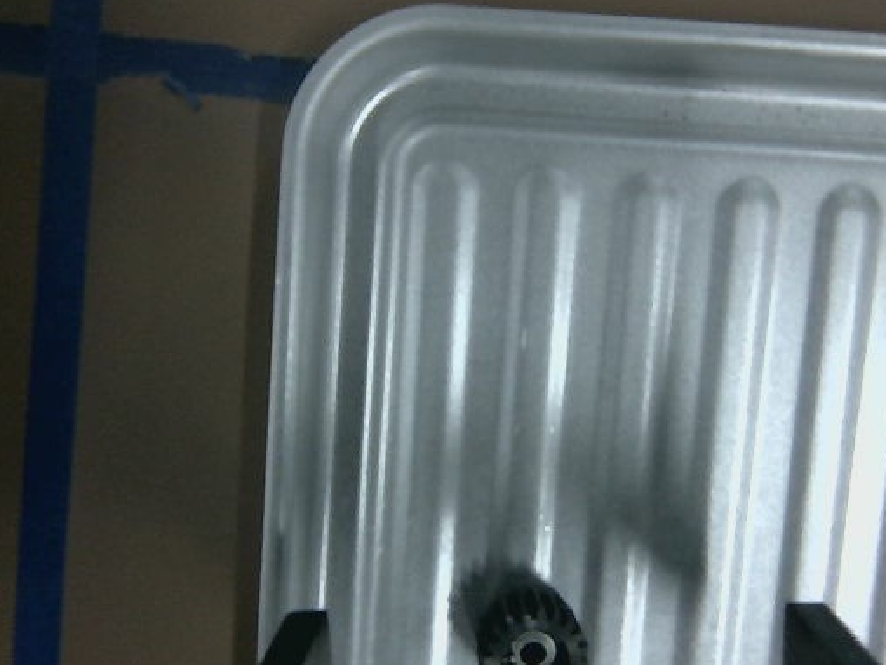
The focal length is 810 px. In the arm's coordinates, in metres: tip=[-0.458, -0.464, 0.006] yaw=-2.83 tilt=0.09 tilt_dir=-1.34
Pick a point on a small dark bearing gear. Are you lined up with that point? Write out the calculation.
Small dark bearing gear: at (528, 655)
Going straight down, the gripper lands at: (552, 630)
Gap right in the image ≈ -0.005 m
Gap up in the image ≈ -0.005 m
Image right, in the arm's axes = (cos(yaw), sin(yaw)) = (cos(-2.83), sin(-2.83)) = (-0.952, -0.307)
Image up, in the arm's axes = (-sin(yaw), cos(yaw)) = (0.307, -0.952)
Move = gap right * image right + gap up * image up = -0.005 * (-0.952, -0.307) + (-0.005) * (0.307, -0.952) = (0.003, 0.006) m
Target = tip + move = (-0.458, -0.464) + (0.003, 0.006) = (-0.455, -0.458) m
Distance to move = sqrt(0.003^2 + 0.006^2) = 0.007 m
Lined up (within 0.02 m)? 0.007 < 0.02, so yes
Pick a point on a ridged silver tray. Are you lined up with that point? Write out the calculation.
Ridged silver tray: at (456, 96)
Going straight down, the gripper lands at: (552, 630)
Gap right in the image ≈ -0.015 m
Gap up in the image ≈ 0.106 m
Image right, in the arm's axes = (cos(yaw), sin(yaw)) = (cos(-2.83), sin(-2.83)) = (-0.952, -0.307)
Image up, in the arm's axes = (-sin(yaw), cos(yaw)) = (0.307, -0.952)
Move = gap right * image right + gap up * image up = -0.015 * (-0.952, -0.307) + 0.106 * (0.307, -0.952) = (0.047, -0.096) m
Target = tip + move = (-0.458, -0.464) + (0.047, -0.096) = (-0.411, -0.560) m
Distance to move = sqrt(0.047^2 + (-0.096)^2) = 0.107 m
Lined up (within 0.02 m)? 0.107 >= 0.02, so no
